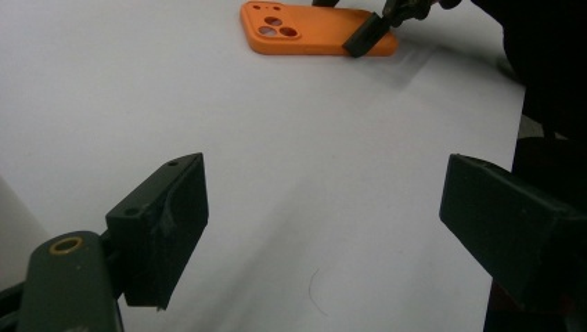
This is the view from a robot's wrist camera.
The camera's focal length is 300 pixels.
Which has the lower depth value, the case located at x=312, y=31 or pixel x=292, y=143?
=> Pixel x=292, y=143
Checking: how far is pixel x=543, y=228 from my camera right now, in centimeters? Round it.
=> 7cm
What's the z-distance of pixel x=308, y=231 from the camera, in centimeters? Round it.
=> 17cm
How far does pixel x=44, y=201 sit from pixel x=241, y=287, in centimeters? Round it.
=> 11cm
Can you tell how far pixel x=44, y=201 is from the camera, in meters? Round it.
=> 0.15m
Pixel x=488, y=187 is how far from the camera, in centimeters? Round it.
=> 8cm
